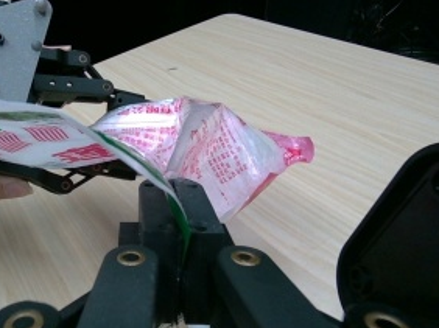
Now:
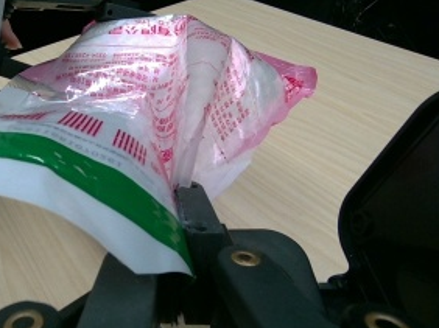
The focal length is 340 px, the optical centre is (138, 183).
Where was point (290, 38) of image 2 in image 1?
[300, 57]
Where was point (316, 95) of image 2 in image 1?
[329, 116]
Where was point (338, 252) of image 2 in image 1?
hidden
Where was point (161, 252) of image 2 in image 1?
moved
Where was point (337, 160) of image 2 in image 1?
[352, 187]
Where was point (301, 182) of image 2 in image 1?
[313, 212]
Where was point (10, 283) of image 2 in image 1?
hidden
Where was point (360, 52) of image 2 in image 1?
[375, 67]
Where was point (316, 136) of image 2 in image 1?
[329, 160]
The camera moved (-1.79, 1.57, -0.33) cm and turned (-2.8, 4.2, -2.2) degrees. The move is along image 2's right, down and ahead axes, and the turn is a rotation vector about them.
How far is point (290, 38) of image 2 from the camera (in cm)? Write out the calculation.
Same point in image 1: (300, 57)
Lens distortion: small
Without the rotation = (300, 57) rotated by (2.8, -4.2, 2.2) degrees = (278, 48)
Shift in x = 278 - 290 = -12 px
Pixels from centre = 278 - 138 = 140 px
Depth = (focal length × move right - pixels from centre × move ahead) / shift = (340 × (-1.79) - 140 × (-0.33)) / (-12) = (-608.6 - (-46.2)) / (-12) = -562.4 / (-12) = 46.9 cm
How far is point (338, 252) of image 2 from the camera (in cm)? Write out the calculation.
Same point in image 1: hidden, so can't triangulate
Estimated depth ≈ 23.7 cm
